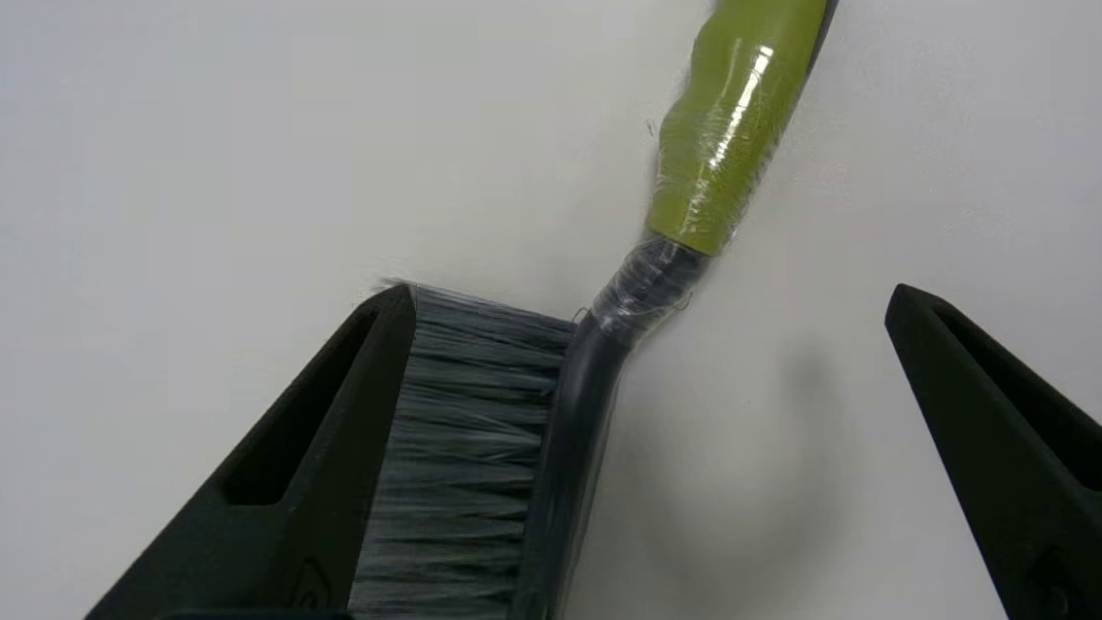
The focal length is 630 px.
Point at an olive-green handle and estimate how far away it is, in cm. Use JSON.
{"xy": [725, 120], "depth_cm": 14.9}
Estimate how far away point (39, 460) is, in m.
0.261
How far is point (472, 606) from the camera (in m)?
0.177
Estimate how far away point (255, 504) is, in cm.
7.8
